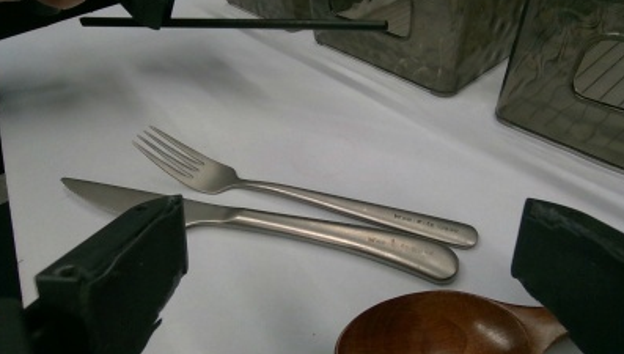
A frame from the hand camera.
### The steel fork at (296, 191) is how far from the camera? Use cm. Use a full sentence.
From the lens, the steel fork at (296, 191) is about 18.6 centimeters away.

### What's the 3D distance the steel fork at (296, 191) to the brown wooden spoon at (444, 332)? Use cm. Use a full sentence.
Taking depth into account, the steel fork at (296, 191) and the brown wooden spoon at (444, 332) are 9.8 centimeters apart.

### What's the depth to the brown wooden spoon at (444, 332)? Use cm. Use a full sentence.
Along the camera's viewing axis, the brown wooden spoon at (444, 332) is 12.3 centimeters out.

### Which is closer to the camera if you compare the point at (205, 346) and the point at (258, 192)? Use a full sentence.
Comparing the point at (205, 346) with the point at (258, 192), the nearer to the camera is the point at (205, 346).

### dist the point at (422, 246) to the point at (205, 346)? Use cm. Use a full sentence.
The point at (422, 246) and the point at (205, 346) sit about 10.1 centimeters from each other.

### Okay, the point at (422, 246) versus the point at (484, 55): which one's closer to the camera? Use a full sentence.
Of the point at (422, 246) and the point at (484, 55), the camera is closer to the point at (422, 246).

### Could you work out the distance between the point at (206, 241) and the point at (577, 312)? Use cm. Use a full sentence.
The distance from the point at (206, 241) to the point at (577, 312) is 15.1 centimeters.

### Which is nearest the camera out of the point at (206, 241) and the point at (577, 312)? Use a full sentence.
The nearer to the camera, of the point at (206, 241) and the point at (577, 312), is the point at (577, 312).

